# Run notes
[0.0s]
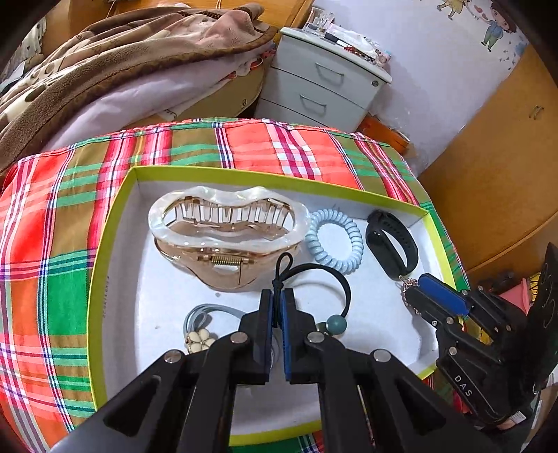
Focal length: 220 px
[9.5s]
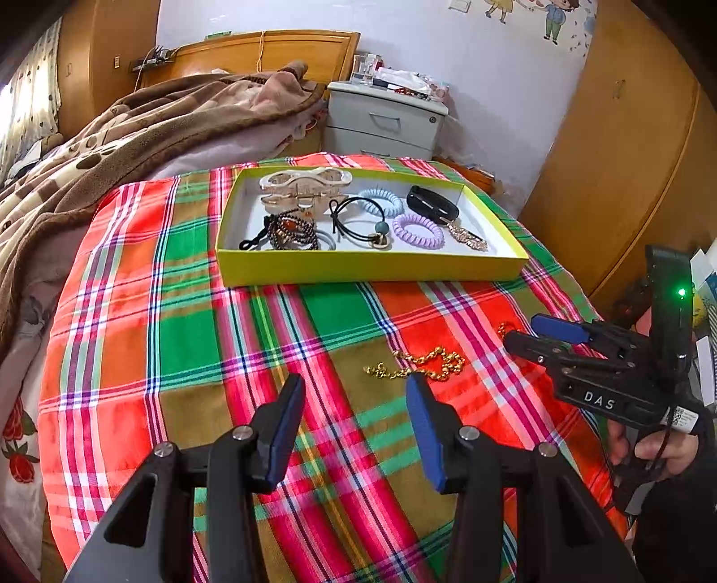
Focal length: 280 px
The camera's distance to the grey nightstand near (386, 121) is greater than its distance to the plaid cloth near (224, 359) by 60.5cm.
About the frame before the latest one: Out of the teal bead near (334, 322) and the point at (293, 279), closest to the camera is the teal bead near (334, 322).
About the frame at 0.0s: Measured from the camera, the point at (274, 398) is 10.2cm away.
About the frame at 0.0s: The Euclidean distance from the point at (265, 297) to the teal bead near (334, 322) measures 4.8cm.
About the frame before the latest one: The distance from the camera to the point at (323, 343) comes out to 7.5cm.
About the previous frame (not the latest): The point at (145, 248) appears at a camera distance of 12.0cm.
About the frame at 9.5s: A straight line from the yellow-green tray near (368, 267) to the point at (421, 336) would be 6.3cm long.
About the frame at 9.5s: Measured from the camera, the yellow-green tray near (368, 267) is 20.0cm away.
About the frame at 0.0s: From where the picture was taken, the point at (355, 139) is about 26.7cm away.
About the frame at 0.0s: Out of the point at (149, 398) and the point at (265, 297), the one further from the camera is the point at (265, 297).
